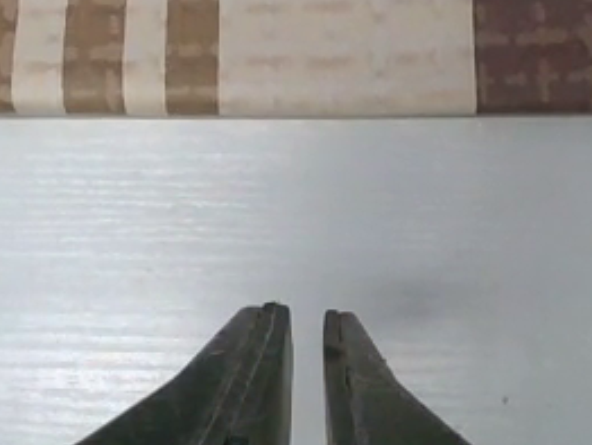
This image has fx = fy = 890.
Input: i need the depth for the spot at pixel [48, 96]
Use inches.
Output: 8.3 inches.
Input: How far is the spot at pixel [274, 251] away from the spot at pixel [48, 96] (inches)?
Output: 2.6 inches.
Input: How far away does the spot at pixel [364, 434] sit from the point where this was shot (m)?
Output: 0.090 meters.
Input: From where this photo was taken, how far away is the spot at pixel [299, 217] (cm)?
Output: 22.1 centimeters.
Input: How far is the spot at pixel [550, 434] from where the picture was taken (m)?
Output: 0.226 meters.
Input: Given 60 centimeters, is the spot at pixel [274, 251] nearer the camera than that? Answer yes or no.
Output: Yes.
